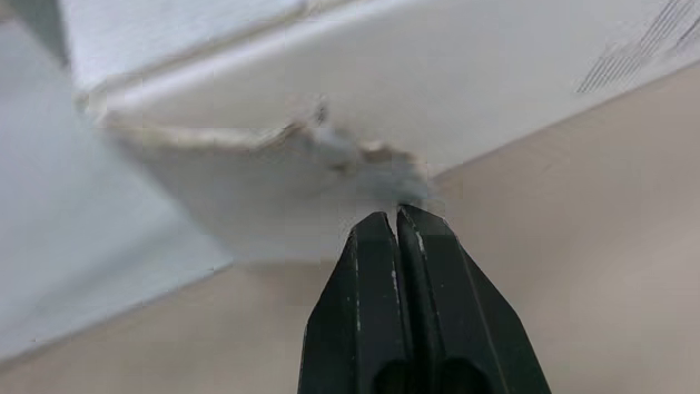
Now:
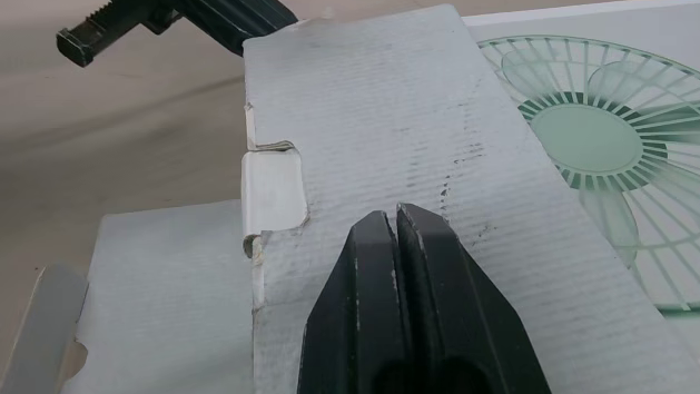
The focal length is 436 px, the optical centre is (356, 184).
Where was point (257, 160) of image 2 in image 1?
moved
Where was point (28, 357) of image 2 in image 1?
out of view
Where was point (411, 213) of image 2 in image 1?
on the gripper
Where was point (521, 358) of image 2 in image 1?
on the gripper
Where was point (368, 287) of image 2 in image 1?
on the gripper
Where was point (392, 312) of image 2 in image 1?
on the gripper
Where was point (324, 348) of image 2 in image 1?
on the gripper
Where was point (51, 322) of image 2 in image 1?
out of view
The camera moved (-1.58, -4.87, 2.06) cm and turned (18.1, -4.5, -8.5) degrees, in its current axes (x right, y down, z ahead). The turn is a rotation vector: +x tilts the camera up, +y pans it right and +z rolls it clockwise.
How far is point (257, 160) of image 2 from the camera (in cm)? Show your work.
In image 1: it moved, so can't triangulate
Depth by eye ≈ 12.5 cm
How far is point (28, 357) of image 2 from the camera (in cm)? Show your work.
In image 1: out of view, so can't triangulate
Depth by eye ≈ 16.4 cm
